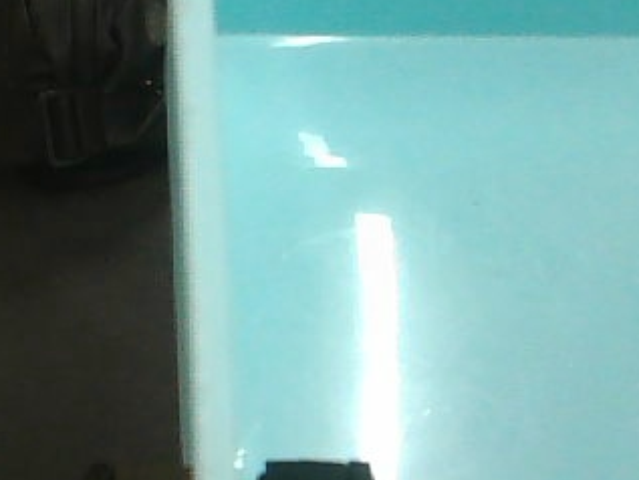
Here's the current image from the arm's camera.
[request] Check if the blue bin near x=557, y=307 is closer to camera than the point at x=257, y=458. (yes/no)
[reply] no
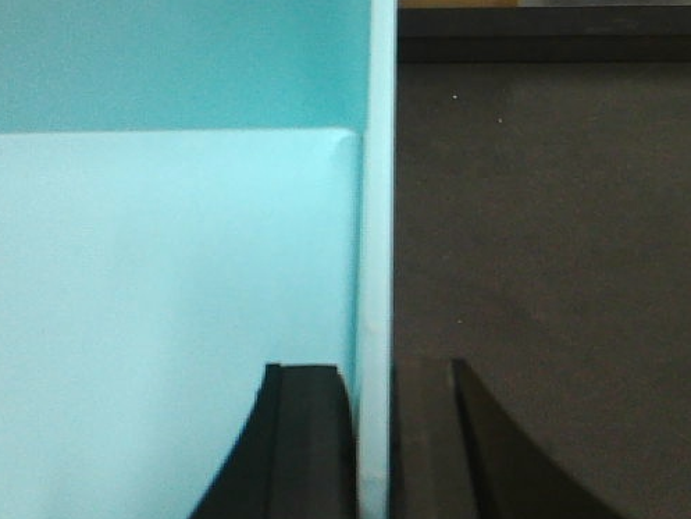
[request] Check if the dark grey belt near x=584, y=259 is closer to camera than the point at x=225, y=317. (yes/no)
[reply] no
